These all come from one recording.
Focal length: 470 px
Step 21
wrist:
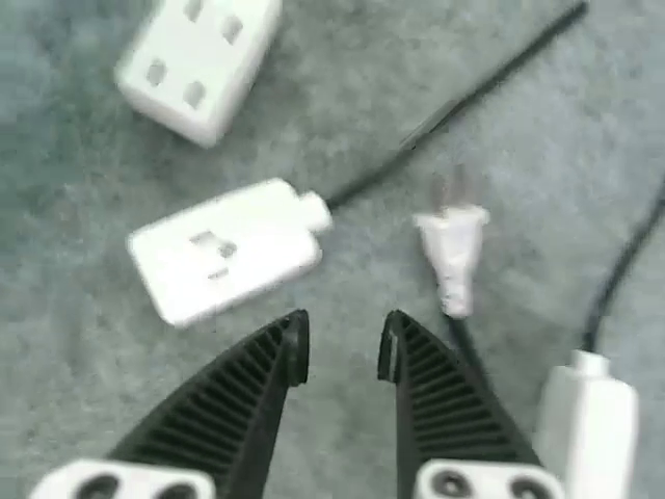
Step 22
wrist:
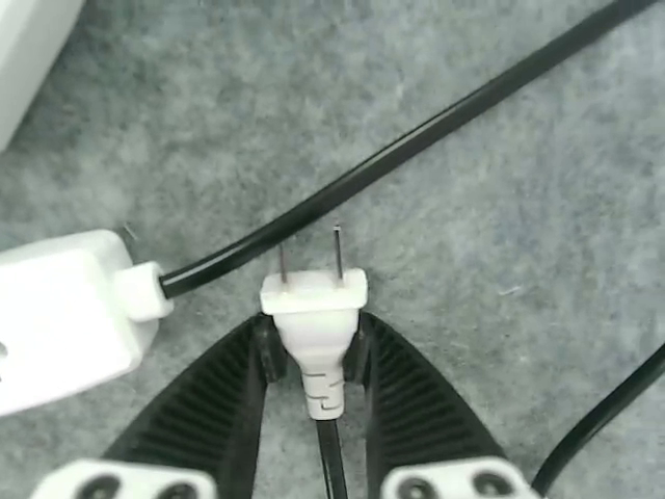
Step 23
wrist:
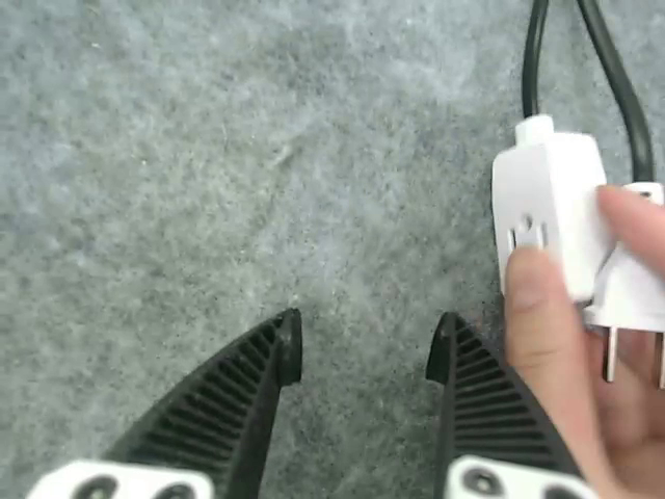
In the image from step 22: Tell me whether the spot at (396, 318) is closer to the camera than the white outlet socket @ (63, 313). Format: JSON {"result": false}
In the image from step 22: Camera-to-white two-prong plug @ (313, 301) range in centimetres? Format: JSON {"result_cm": 10.5}
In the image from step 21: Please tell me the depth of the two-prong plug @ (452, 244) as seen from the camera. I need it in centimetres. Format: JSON {"result_cm": 16.1}
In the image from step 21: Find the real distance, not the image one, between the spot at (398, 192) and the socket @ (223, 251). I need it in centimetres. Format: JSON {"result_cm": 6.7}
